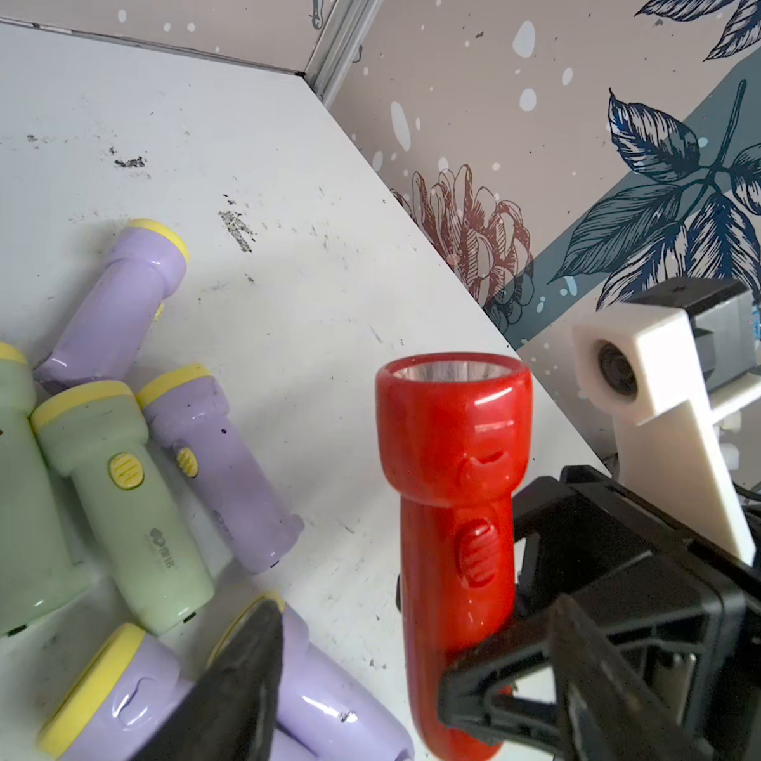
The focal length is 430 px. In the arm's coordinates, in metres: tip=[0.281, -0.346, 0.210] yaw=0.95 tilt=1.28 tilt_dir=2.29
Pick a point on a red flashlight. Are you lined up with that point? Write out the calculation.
Red flashlight: at (452, 403)
Spot straight below the gripper: (181, 708)
Gap right in the image ≈ -0.007 m (measured in the arm's xy plane; from this camera angle, the point appears right of the landing spot)
Gap up in the image ≈ 0.037 m
Image right, in the arm's axes = (cos(yaw), sin(yaw)) = (cos(0.95), sin(0.95)) = (0.582, 0.813)
Image up, in the arm's axes = (-sin(yaw), cos(yaw)) = (-0.813, 0.582)
Move = gap right × image right + gap up × image up = -0.007 × (0.582, 0.813) + 0.037 × (-0.813, 0.582) = (-0.034, 0.016) m
New position = tip + move = (0.281, -0.346) + (-0.034, 0.016) = (0.247, -0.330) m
Distance to move = √((-0.034)² + 0.016²) = 0.038 m
Lined up (within 0.02 m)? 0.038 ≥ 0.02, so no
